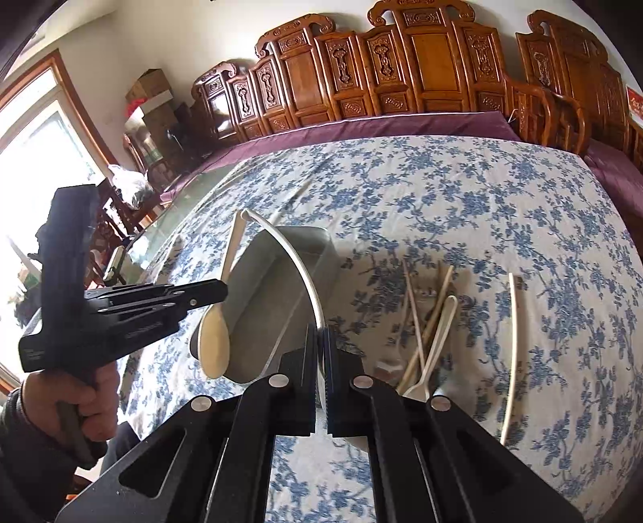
Straight-line distance, the spot at x=297, y=129 to the spot at x=287, y=261? Report lengths in inches. Just the number. Answer: 46.1
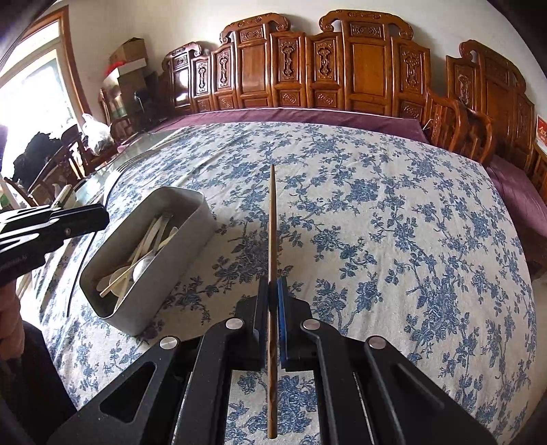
Straight-line distance, the spot at x=177, y=241 to the spot at x=193, y=241? Report lengths in inches. Just the number. Answer: 1.1
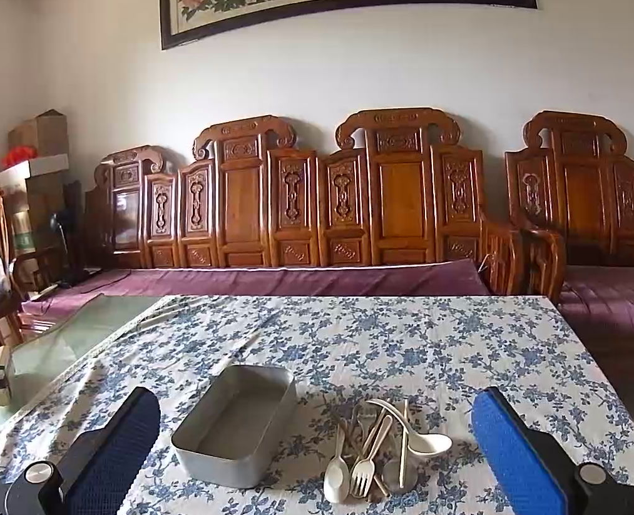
Straight-line distance, the spot at x=107, y=60 to the spot at x=383, y=286? Report lengths in inches. Just the number. Answer: 77.6
